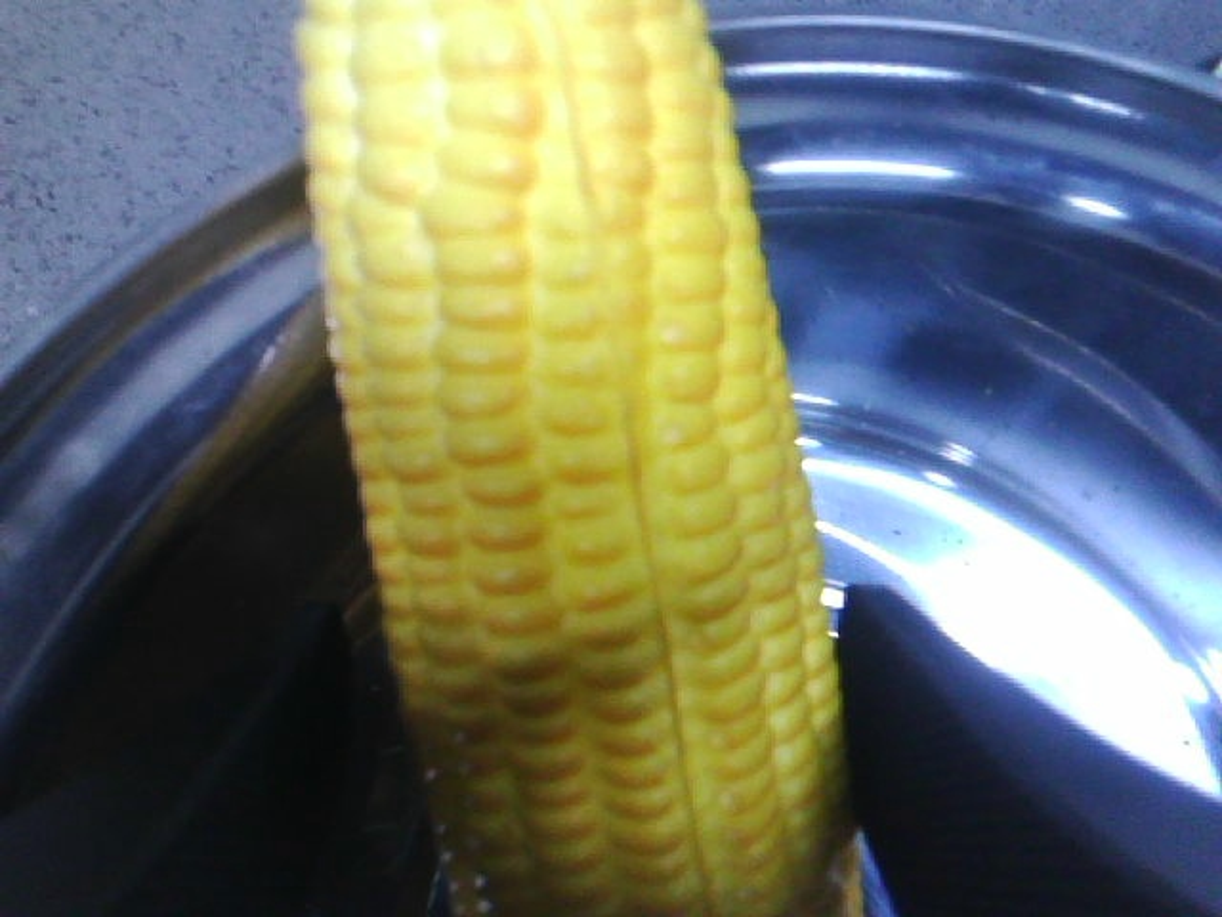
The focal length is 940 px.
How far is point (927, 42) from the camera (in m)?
0.124
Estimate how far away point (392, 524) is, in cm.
8.3
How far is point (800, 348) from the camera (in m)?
0.152
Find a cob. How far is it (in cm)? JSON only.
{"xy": [558, 354], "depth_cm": 7.7}
